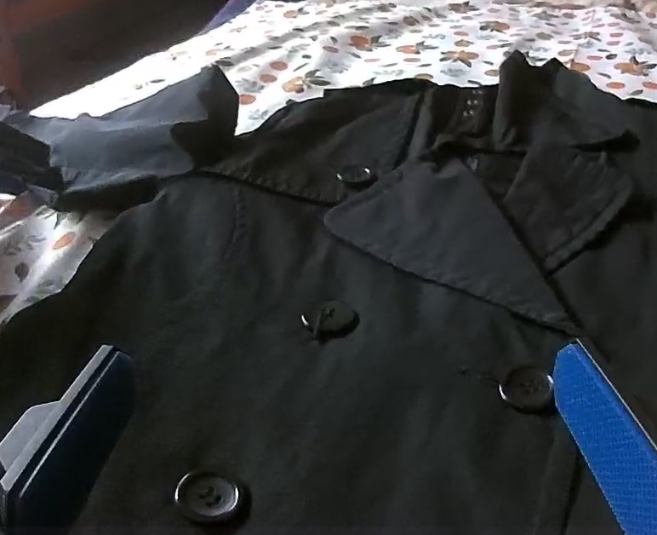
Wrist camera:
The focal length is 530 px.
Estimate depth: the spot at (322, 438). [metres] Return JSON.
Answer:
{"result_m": 0.194}
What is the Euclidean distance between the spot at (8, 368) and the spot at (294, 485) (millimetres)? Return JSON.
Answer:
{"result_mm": 158}
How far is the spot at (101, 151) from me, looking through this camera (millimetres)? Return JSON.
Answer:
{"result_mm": 388}
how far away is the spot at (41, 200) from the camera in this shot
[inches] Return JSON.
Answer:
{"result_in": 15.6}
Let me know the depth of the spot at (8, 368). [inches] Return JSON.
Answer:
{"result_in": 8.9}
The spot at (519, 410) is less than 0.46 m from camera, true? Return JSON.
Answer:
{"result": true}
